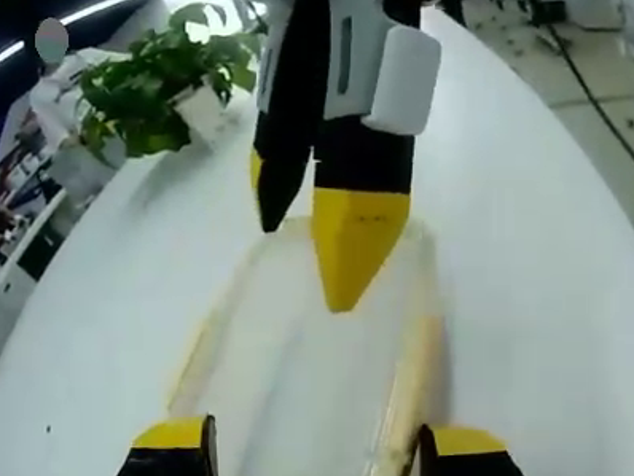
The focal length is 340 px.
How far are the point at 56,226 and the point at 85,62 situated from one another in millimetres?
2393

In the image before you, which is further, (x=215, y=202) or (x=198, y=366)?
(x=215, y=202)

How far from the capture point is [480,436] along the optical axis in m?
0.077

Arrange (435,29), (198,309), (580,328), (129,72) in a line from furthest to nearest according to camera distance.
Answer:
(435,29), (129,72), (198,309), (580,328)

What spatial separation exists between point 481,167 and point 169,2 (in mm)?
5762

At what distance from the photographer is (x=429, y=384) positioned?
0.164 metres

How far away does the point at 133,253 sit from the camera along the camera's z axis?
465mm

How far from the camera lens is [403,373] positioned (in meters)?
0.174

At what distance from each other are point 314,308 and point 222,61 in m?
0.542

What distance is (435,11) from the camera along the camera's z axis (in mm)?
755

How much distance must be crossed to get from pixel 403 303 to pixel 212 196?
0.334 metres

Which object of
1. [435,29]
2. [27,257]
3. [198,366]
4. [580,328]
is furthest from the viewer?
[27,257]

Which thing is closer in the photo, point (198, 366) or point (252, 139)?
point (198, 366)

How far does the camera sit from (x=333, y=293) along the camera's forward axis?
0.112 meters

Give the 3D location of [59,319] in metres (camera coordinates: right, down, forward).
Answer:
(-0.468, 0.137, 0.469)

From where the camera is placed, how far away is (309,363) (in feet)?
0.678

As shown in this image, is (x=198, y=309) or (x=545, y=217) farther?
(x=198, y=309)

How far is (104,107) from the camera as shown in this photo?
475mm

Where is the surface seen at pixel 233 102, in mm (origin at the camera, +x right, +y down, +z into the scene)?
(-223, -366, 839)

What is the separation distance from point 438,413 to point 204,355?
18.5cm

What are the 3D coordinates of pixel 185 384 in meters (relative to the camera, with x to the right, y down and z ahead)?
(-0.107, 0.116, 0.239)

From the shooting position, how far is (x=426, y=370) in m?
0.169

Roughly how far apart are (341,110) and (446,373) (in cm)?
14.4
